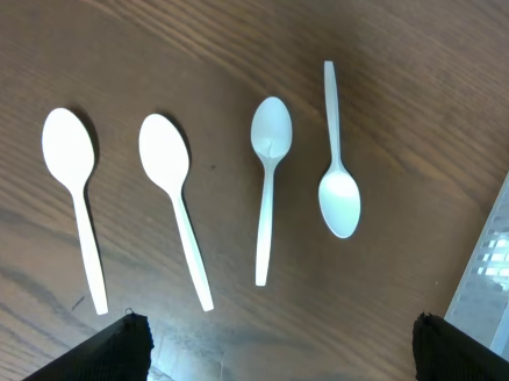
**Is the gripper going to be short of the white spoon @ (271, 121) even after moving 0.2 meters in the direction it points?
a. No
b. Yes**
b

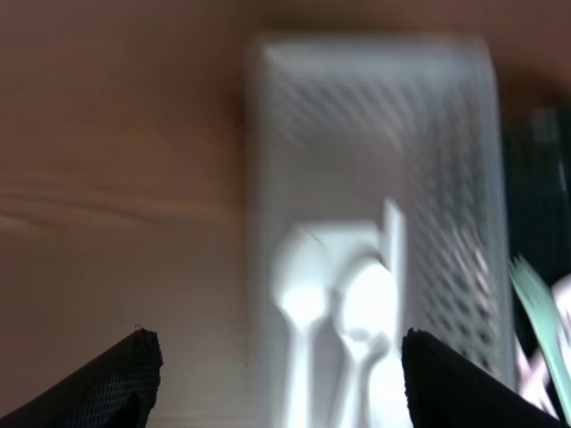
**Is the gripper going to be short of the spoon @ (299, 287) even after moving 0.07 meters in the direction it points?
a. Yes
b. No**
a

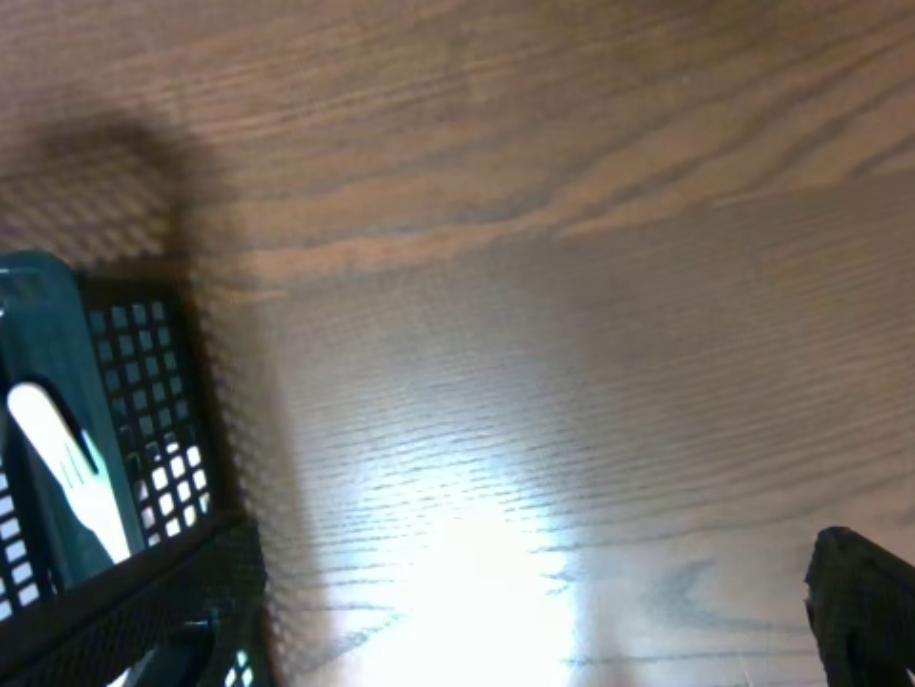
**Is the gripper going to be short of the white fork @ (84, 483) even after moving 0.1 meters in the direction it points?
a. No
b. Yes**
b

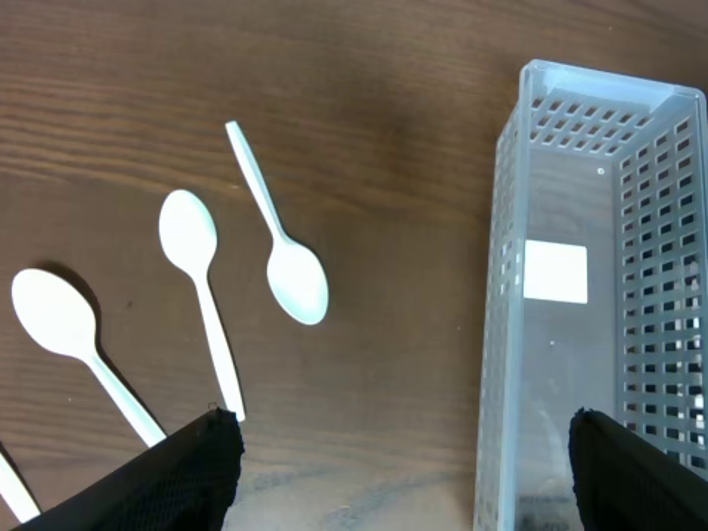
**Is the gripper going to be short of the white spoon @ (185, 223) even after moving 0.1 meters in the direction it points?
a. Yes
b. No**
a

